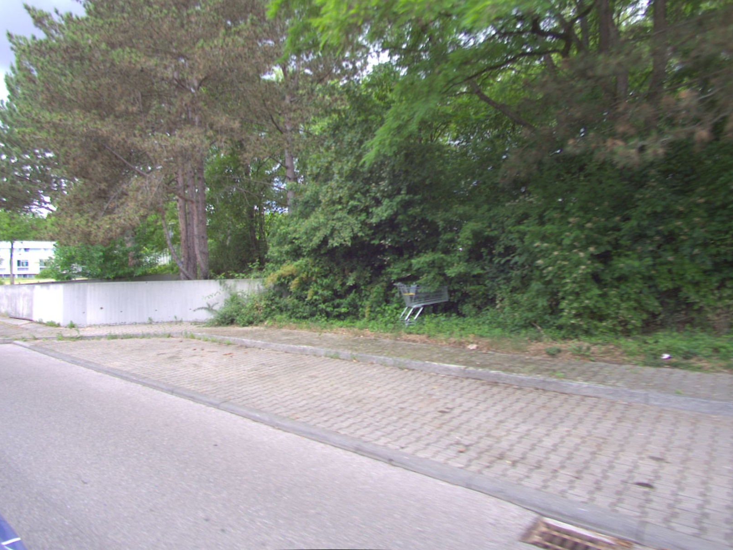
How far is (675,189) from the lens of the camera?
23.4 feet

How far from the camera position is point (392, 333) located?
29.9ft

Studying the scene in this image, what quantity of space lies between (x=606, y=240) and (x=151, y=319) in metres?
10.5

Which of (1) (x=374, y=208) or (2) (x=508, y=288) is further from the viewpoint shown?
(1) (x=374, y=208)

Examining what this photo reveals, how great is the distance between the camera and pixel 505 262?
26.1 feet

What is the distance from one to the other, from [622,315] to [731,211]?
226 cm

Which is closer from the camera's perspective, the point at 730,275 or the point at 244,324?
the point at 730,275

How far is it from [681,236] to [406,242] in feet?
16.2

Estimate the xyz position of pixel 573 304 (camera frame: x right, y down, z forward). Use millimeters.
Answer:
(3172, 436, 7261)

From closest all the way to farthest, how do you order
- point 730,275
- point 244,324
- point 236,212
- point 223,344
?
point 730,275 < point 223,344 < point 244,324 < point 236,212

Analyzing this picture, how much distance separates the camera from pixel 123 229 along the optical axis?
34.1 feet

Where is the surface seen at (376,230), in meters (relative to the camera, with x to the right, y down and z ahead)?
(0.22, -0.95, 10.14)

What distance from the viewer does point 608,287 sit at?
737cm

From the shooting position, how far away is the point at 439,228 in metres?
11.0

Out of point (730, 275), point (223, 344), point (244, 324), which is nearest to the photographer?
point (730, 275)

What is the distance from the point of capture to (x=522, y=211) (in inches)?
326

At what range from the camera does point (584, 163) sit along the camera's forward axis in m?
9.22

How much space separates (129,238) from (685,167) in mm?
10984

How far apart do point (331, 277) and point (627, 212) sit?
6.20 m

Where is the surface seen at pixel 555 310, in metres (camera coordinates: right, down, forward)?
(3.13, 0.58, 7.86)

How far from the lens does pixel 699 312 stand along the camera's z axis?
7.02 metres

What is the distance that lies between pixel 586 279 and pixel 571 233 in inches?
28.2

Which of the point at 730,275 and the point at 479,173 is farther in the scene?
the point at 479,173
